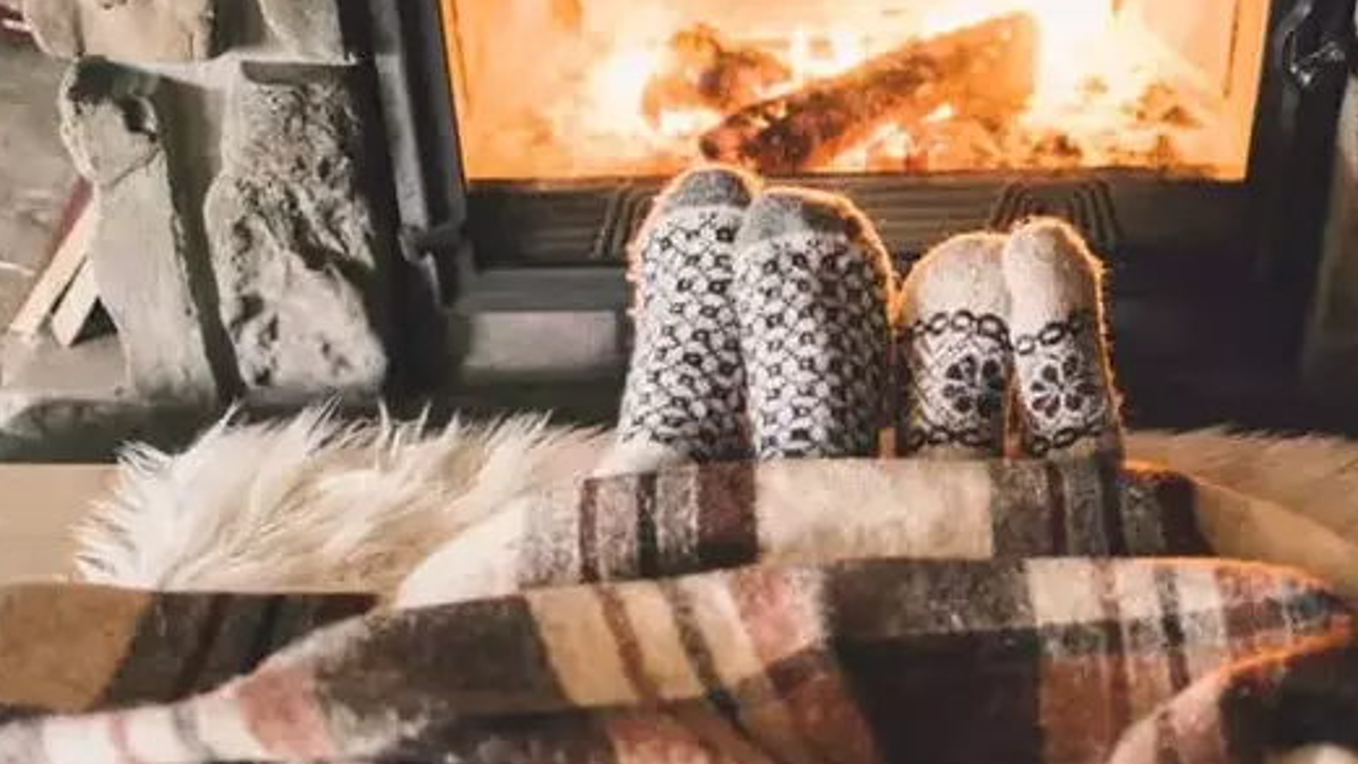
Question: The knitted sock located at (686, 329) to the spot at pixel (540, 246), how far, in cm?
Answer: 26 cm

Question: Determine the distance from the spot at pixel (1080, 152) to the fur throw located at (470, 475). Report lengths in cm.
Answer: 55 cm

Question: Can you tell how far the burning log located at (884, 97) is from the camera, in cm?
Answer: 241 cm

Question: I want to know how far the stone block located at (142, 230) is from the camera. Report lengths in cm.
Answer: 229 cm

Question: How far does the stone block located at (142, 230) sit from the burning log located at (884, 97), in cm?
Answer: 58 cm

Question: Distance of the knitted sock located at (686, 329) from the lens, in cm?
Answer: 214 cm

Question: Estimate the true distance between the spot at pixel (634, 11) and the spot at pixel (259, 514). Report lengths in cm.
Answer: 55 cm

